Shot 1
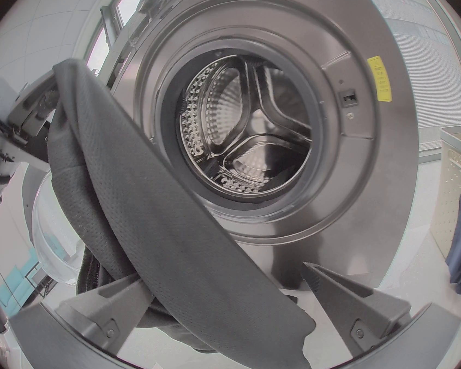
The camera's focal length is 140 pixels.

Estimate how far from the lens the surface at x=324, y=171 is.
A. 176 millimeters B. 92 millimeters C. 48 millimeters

A

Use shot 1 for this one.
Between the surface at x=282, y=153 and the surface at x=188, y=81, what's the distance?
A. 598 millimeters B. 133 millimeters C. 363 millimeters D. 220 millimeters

C

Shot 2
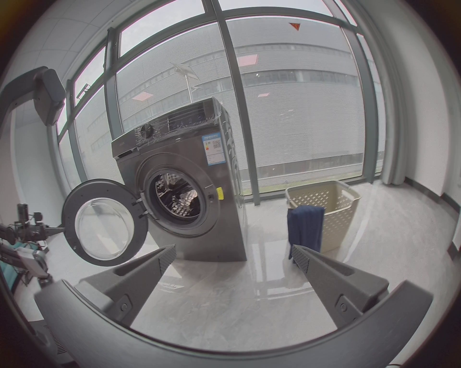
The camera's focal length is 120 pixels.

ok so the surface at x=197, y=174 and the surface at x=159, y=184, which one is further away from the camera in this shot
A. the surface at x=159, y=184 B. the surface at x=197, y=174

A

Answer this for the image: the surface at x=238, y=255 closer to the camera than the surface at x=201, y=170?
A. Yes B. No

B

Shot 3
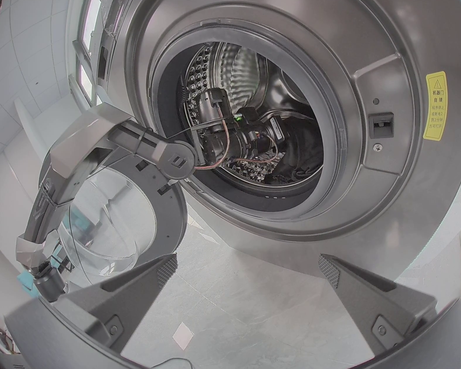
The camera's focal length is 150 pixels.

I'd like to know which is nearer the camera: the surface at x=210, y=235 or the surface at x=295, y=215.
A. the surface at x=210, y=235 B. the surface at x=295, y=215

B

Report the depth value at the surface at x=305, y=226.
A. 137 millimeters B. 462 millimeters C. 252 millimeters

C

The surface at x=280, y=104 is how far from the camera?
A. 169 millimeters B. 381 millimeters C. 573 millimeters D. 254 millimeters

B

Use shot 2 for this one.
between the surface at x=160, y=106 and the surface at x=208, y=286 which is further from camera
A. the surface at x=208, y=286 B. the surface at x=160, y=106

B

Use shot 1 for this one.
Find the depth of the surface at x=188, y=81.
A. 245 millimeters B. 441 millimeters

A

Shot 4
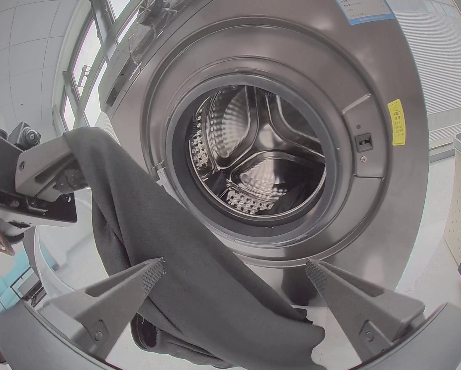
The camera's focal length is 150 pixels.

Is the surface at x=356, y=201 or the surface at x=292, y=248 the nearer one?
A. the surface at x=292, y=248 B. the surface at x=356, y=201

B

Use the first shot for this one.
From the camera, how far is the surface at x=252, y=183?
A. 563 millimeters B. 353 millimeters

A

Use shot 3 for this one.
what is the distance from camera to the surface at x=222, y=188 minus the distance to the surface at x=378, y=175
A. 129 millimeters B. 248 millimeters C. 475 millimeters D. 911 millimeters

B

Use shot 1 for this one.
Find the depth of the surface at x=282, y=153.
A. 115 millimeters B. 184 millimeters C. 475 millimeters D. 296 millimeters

C

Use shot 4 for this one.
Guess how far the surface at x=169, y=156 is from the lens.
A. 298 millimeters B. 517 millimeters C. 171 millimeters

A

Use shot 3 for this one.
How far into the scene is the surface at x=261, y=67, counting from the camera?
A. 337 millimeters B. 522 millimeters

A

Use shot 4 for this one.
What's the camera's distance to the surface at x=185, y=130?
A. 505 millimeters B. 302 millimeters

B

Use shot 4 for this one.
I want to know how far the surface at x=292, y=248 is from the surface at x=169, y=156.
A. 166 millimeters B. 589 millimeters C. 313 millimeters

C

